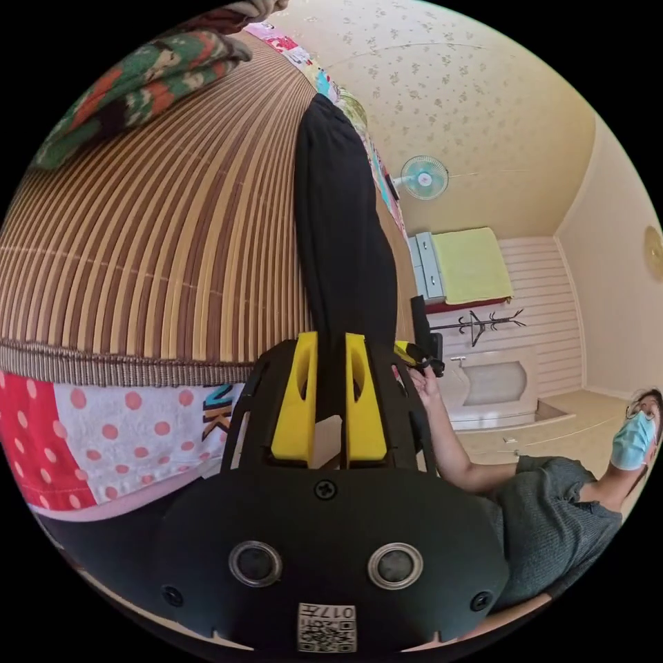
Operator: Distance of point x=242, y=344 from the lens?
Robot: 0.4 feet
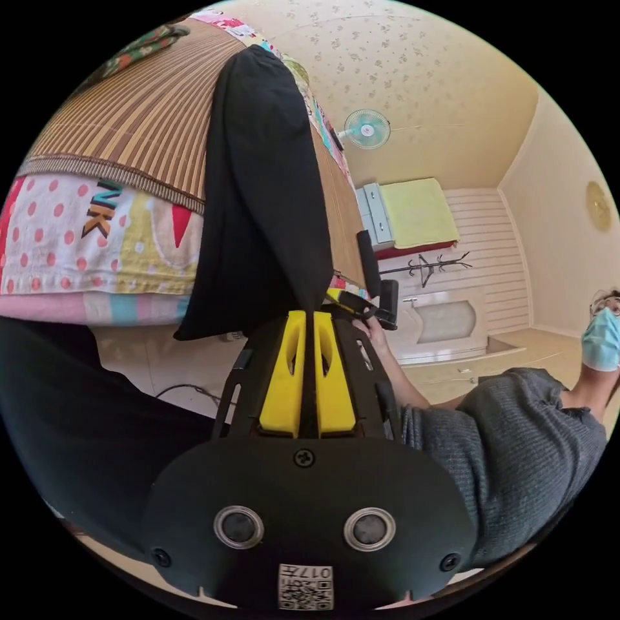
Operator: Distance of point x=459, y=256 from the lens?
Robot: 6.2 feet
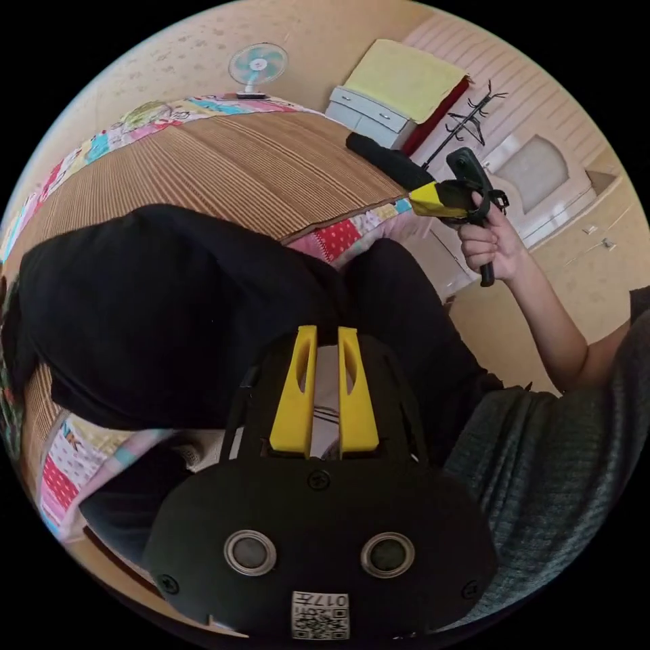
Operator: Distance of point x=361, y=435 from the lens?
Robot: 0.2 feet
